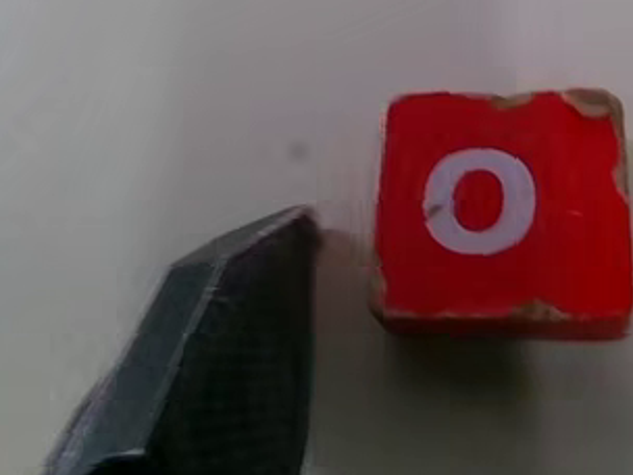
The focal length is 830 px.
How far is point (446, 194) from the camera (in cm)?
9.9
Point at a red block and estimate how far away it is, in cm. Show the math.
Pixel: (502, 209)
Opposite edges: (377, 214), (629, 214)
Size in the image = 629 - 377 = 252 px
Actual size ≈ 3.0 cm
Distance = focal length * actual size / size in the image = 830 * 3.0 / 252 = 9.9 cm
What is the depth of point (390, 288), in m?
0.095
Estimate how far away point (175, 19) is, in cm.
12.6
